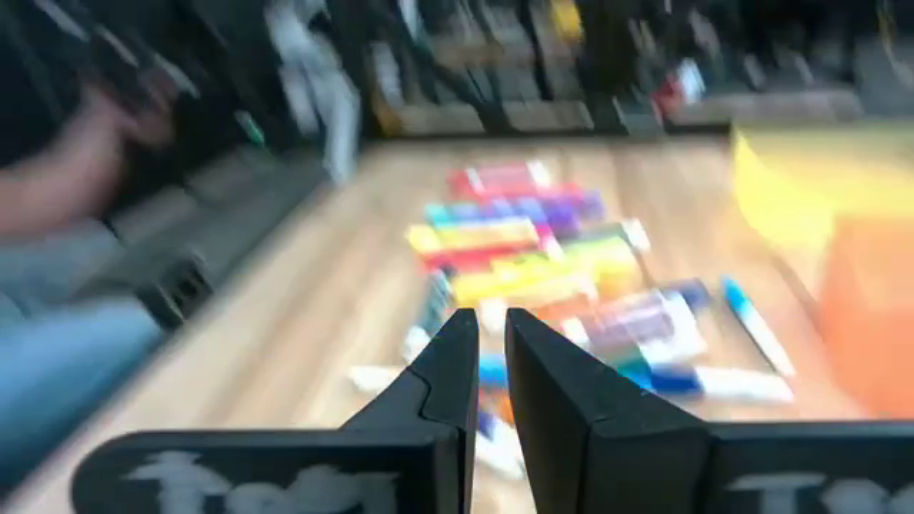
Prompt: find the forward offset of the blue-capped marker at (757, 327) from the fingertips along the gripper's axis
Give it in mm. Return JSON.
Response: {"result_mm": 183}

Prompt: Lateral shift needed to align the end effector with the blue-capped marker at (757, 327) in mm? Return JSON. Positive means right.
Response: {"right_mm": 196}

